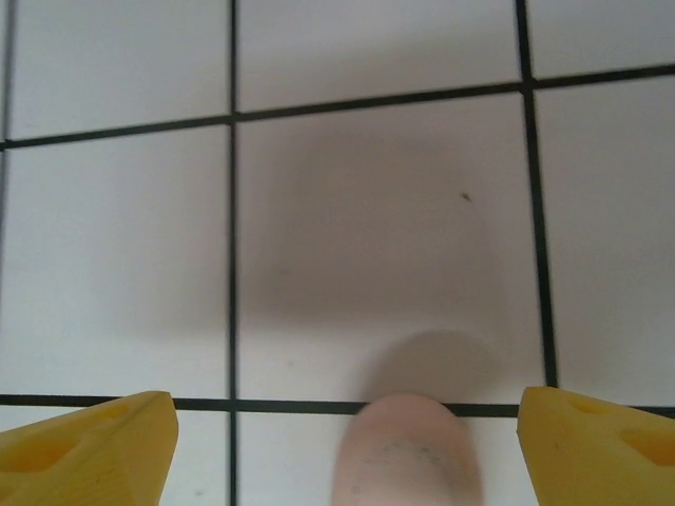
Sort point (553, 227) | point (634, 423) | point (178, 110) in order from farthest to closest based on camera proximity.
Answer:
point (178, 110) > point (553, 227) > point (634, 423)

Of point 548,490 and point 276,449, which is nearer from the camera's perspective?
point 548,490

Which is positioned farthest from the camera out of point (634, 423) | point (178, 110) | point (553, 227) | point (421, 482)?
point (178, 110)

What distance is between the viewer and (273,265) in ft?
0.463

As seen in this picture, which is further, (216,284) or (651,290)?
(216,284)

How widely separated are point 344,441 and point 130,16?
0.177 metres

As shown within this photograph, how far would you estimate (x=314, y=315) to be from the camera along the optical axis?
5.38 inches

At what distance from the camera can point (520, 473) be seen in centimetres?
12.0

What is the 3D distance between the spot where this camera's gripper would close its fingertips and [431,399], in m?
0.044

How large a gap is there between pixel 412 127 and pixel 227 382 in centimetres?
10.5

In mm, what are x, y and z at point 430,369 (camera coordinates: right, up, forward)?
(29, -34, 128)

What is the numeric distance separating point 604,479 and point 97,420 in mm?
87

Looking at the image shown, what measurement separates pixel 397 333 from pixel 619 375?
0.210 ft

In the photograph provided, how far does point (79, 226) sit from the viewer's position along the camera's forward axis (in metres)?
0.157

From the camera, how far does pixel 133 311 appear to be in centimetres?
14.9

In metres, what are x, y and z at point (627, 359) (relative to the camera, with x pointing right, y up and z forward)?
(0.083, -0.029, 0.118)

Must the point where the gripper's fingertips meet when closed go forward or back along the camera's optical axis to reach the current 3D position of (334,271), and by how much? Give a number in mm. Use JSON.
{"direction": "forward", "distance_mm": 44}

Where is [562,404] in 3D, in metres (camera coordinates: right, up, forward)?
(0.043, -0.028, 0.079)

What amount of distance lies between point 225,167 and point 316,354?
0.073 meters

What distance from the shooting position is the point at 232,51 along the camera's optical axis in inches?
6.02

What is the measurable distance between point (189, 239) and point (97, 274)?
1.54 inches

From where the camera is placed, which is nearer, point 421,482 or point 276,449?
point 421,482

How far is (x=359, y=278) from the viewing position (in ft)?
0.443

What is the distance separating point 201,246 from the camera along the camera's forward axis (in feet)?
0.482

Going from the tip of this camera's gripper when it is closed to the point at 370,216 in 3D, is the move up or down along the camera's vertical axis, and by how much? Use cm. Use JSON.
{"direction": "up", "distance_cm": 4.8}

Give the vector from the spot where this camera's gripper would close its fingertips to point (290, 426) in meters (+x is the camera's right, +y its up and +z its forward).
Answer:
(-0.017, -0.020, 0.041)

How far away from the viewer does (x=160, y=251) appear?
150mm
